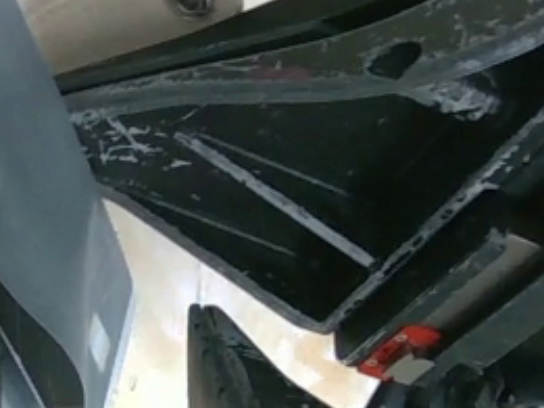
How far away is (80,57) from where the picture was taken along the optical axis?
0.610 feet

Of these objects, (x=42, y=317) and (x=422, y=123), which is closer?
(x=42, y=317)

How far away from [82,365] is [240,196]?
50mm

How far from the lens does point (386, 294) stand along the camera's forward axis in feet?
0.609

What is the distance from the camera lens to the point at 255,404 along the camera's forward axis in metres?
0.102

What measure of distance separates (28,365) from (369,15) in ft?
0.293

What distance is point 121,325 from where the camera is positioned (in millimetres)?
189

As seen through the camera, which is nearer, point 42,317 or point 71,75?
point 42,317

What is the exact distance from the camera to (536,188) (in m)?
0.170

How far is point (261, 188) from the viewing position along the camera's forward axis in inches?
7.18

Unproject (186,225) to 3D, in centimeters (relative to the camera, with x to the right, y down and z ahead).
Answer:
(-1.9, 0.5, 19.4)

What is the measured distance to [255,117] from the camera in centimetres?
17.7

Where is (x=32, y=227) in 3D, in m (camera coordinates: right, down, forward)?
(-0.042, 0.004, 0.153)

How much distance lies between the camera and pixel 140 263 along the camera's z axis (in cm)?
23.6

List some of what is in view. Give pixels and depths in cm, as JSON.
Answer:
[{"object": "black credit card", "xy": [11, 211], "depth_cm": 14.7}]

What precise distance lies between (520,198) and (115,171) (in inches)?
3.06

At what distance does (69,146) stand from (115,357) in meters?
0.044
